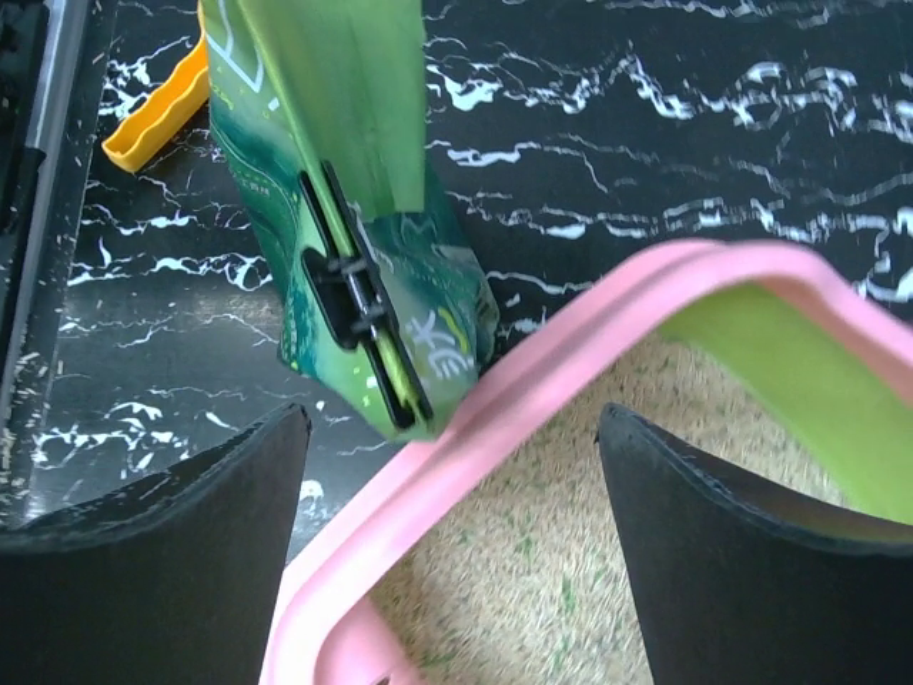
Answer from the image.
From the wrist camera, does the green bag at (315, 79) show up left or right of the gripper?
=> Left
After a 20 cm push forward along its pointing axis, is the end effector still shy of the green bag at (315, 79)? (yes/no)
=> No
